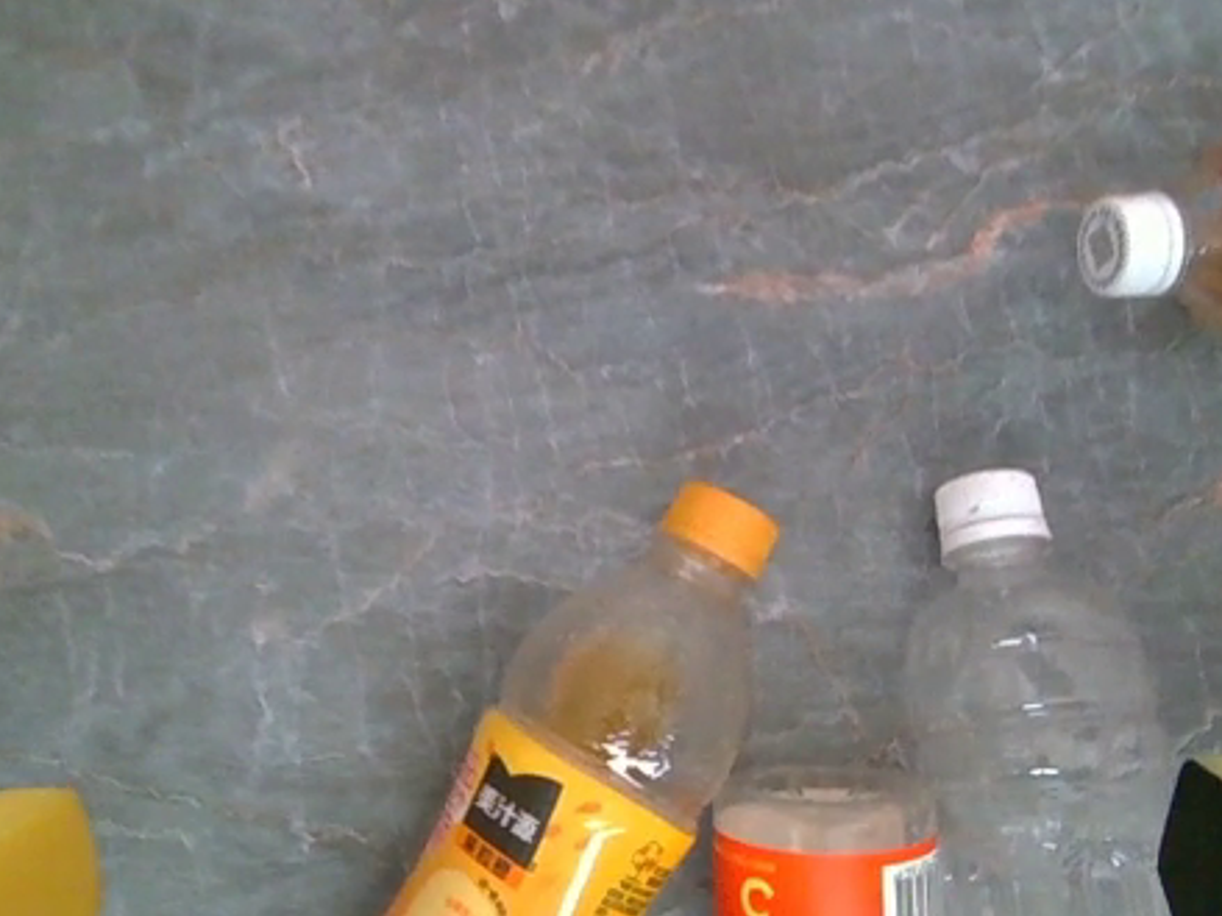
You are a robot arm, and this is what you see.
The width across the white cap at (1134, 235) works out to 0.03 m.
